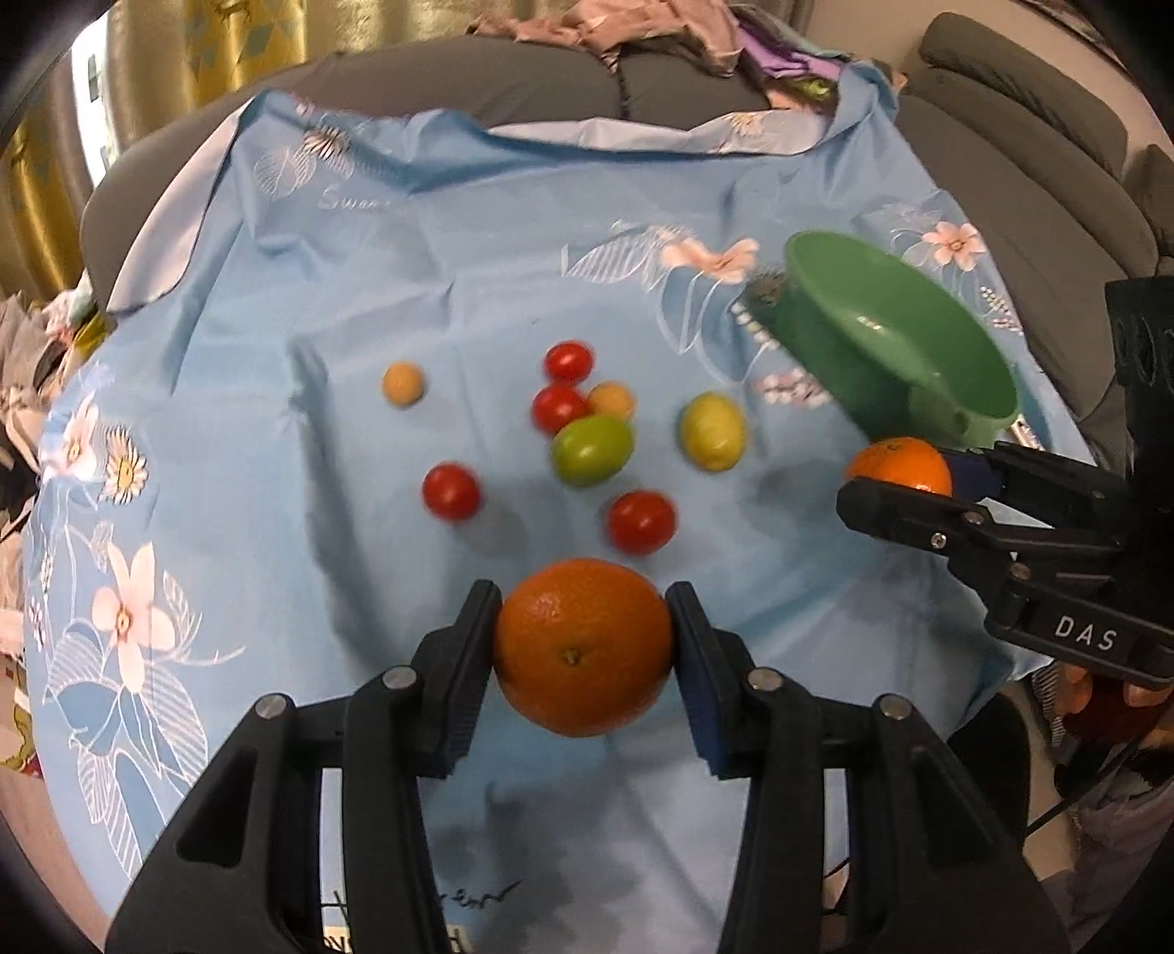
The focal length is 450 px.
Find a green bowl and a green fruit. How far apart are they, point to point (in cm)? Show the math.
Green bowl: at (902, 356), depth: about 31.6 cm
Green fruit: at (593, 448), depth: about 21.0 cm
Difference in the image plane: about 29.1 cm
Depth difference = 31.6 - 21.0 = 10.6 cm
Total distance = sqrt(difference in the image plane^2 + depth difference^2) = sqrt(29.1^2 + 10.6^2) = 31.0 cm
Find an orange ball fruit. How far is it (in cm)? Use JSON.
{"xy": [585, 630], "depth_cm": 9.0}
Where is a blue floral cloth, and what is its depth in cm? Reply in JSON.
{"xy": [230, 538], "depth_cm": 18.2}
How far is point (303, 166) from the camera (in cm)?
33.1
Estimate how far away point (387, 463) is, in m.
0.224
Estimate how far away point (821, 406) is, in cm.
23.4
